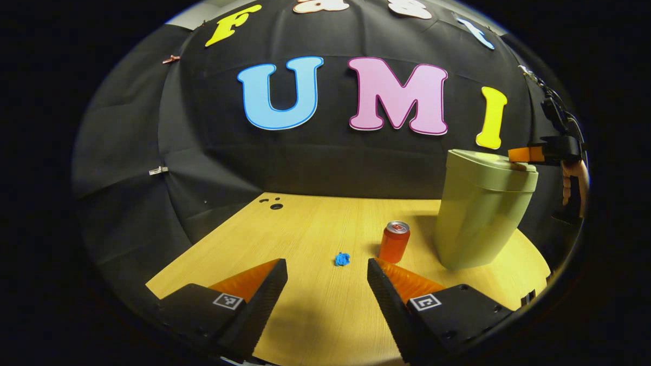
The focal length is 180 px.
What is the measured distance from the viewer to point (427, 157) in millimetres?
564

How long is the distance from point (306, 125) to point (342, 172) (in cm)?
24.1

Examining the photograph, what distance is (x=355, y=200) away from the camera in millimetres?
709

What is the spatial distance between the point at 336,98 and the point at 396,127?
9.21 inches

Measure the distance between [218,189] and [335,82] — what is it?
70.4 cm

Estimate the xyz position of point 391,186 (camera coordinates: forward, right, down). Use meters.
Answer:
(0.652, 0.263, 0.015)

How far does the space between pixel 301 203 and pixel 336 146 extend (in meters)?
0.29

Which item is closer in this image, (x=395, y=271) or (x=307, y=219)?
(x=395, y=271)

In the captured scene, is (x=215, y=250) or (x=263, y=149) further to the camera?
(x=263, y=149)

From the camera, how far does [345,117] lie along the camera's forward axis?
0.56m

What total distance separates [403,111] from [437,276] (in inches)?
22.27

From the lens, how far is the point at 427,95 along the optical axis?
0.45 meters

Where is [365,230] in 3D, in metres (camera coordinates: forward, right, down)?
(0.501, 0.123, 0.166)

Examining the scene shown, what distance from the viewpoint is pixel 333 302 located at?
0.26 metres

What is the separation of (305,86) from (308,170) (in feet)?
1.19

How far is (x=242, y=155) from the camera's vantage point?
2.207ft

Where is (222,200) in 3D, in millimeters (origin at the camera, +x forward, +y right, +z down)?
(718, -490, 90)

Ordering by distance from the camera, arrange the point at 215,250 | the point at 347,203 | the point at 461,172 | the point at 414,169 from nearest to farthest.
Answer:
1. the point at 461,172
2. the point at 215,250
3. the point at 414,169
4. the point at 347,203

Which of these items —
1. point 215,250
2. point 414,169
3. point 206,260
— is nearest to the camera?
point 206,260

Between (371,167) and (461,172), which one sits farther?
(371,167)

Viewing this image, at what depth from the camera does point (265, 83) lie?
517 millimetres

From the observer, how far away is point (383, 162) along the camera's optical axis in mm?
609

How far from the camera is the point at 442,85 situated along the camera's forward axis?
419mm
